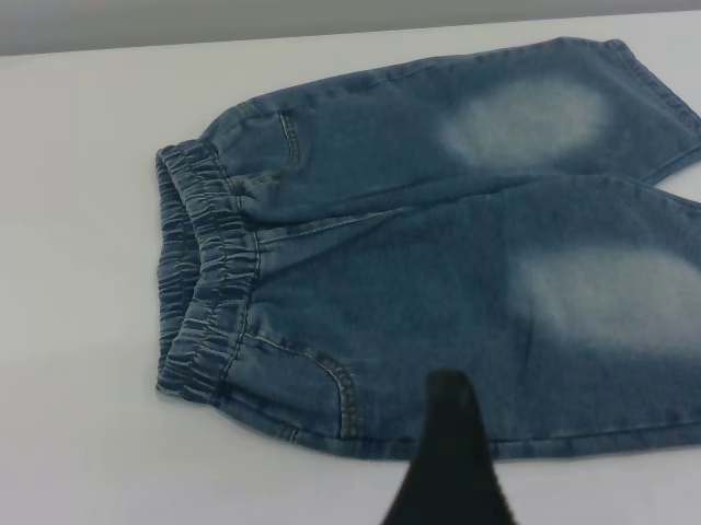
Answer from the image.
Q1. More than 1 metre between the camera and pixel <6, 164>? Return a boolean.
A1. false

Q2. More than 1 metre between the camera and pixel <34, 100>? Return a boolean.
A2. false

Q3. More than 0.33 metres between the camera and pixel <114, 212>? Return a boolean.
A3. true

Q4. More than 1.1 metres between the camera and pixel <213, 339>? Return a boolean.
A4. false

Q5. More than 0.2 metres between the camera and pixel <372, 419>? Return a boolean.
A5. true

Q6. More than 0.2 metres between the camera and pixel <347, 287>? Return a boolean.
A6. true

